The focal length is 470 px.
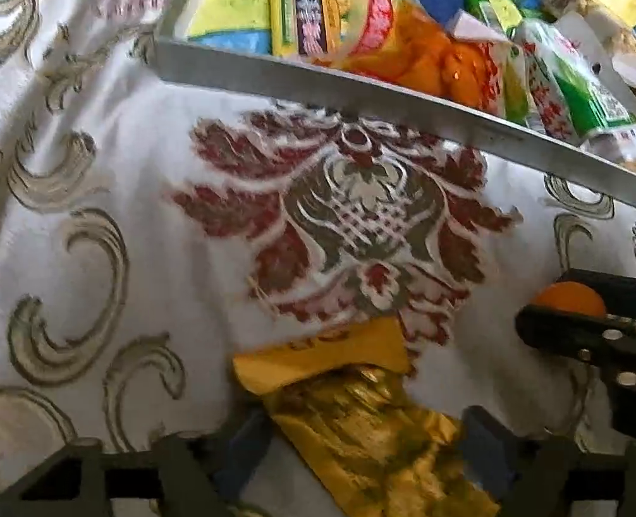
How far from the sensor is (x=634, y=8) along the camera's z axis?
0.313 m

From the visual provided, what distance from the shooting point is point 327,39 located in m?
0.242

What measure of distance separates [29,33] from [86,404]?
0.170 meters

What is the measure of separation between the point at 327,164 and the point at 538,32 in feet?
0.557

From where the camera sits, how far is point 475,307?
0.196 m

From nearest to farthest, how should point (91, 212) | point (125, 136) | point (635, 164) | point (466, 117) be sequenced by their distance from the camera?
1. point (91, 212)
2. point (125, 136)
3. point (466, 117)
4. point (635, 164)

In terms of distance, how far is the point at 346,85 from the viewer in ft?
0.720

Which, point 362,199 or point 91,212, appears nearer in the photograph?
point 91,212

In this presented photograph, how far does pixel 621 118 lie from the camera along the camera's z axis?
0.711 feet

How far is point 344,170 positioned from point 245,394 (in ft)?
0.363

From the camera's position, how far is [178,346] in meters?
0.160

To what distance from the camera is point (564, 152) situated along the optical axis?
233 millimetres

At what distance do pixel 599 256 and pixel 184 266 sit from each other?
211 mm

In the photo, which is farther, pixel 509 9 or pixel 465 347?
pixel 509 9

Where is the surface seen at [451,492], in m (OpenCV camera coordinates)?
(0.042, 0.074, 0.131)

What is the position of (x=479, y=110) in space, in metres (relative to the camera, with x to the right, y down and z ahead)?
(0.083, -0.079, 0.228)

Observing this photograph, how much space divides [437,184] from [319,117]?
6.8 cm

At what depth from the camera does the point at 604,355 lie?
0.141 meters

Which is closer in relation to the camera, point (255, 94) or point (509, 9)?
point (255, 94)

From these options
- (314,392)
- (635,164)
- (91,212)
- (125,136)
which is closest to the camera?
(314,392)

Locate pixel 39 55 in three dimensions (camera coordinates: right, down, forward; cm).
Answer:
(-13.0, -9.6, 17.5)

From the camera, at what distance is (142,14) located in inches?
9.43

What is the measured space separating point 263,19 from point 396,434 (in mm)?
238
